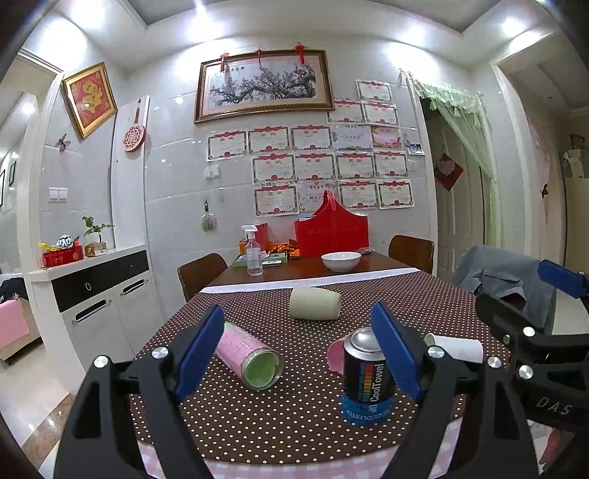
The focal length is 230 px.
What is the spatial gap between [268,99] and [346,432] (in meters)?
1.687

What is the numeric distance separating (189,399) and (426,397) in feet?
1.101

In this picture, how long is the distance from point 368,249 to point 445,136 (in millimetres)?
1885

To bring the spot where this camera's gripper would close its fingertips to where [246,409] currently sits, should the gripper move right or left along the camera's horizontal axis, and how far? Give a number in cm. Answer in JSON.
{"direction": "left", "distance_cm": 6.7}

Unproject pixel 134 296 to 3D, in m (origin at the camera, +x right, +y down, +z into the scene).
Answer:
(-1.049, 0.324, 1.179)

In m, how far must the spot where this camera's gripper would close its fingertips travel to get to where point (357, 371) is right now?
0.129

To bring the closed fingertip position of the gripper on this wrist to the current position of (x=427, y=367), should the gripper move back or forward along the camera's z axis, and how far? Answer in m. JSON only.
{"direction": "back", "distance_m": 0.064}

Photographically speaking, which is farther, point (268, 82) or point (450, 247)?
point (450, 247)

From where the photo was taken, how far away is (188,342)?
0.080m

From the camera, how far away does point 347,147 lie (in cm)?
140.6

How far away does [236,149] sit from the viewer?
54.01 inches

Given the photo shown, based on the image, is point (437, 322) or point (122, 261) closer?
point (437, 322)

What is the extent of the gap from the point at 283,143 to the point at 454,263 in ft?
7.218

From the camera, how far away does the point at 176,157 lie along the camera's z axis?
1351 mm

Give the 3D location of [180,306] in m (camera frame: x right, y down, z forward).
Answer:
(-0.860, 0.446, 1.487)

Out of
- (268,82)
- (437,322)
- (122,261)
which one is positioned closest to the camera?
(437,322)

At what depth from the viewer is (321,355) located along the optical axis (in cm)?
37.1

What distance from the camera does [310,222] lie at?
1.257 meters

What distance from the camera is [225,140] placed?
4.458ft

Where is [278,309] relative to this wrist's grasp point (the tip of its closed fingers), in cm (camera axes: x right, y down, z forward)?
(-4.6, 13.3, 45.5)

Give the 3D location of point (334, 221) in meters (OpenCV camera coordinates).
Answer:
(0.216, -0.139, 1.253)

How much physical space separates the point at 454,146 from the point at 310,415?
2.667 meters

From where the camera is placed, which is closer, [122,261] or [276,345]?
[276,345]

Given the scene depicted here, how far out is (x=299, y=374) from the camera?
0.320 metres

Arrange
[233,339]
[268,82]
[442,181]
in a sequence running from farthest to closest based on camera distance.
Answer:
[442,181], [268,82], [233,339]

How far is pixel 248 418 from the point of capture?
227mm

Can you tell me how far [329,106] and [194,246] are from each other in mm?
1336
